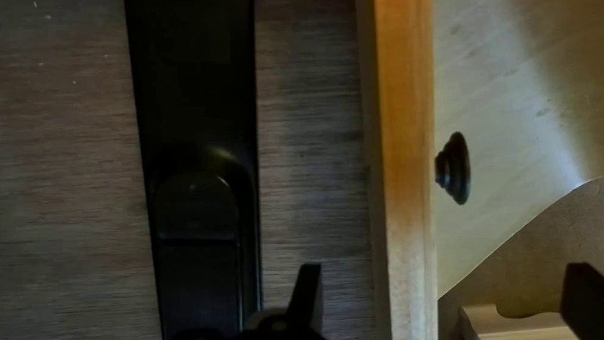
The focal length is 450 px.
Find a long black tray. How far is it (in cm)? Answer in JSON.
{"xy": [201, 89], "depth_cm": 18.2}
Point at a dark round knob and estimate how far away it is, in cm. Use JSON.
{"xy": [453, 168], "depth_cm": 17.8}
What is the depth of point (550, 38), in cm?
40.6
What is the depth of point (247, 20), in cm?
17.8
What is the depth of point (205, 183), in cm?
18.5
